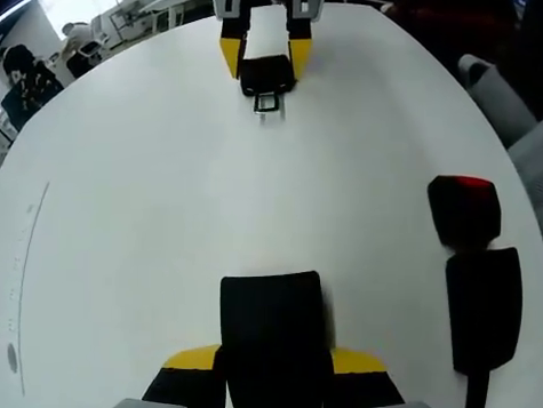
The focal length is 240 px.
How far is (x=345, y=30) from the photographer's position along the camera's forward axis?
0.296m

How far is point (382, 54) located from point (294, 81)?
0.146 meters

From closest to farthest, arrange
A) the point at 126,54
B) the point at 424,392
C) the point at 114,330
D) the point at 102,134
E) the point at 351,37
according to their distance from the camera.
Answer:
the point at 424,392 → the point at 114,330 → the point at 102,134 → the point at 351,37 → the point at 126,54

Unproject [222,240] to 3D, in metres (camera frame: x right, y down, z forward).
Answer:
(-0.032, 0.023, 0.153)

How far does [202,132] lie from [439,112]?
23.0cm

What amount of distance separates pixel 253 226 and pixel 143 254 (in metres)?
0.084

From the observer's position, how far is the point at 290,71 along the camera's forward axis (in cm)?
21.0

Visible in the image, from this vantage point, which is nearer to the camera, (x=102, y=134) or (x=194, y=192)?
(x=194, y=192)

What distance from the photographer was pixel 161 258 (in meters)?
0.153

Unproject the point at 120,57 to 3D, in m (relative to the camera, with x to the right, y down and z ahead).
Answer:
(-0.352, -0.359, 0.415)

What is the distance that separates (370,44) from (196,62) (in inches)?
9.54

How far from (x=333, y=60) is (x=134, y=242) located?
0.911 ft

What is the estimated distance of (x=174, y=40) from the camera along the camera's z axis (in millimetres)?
372

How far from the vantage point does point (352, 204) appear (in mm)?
153

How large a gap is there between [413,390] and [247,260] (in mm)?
132

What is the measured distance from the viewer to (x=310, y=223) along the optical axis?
15.0cm

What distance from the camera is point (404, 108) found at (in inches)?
7.61

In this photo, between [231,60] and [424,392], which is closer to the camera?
[424,392]

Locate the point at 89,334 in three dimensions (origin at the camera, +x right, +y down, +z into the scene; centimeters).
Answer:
(-14.6, 9.7, 13.1)

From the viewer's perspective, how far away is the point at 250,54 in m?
0.273

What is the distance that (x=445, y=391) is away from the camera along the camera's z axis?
0.085m

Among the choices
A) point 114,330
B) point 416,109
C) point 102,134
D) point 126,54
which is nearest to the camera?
point 114,330
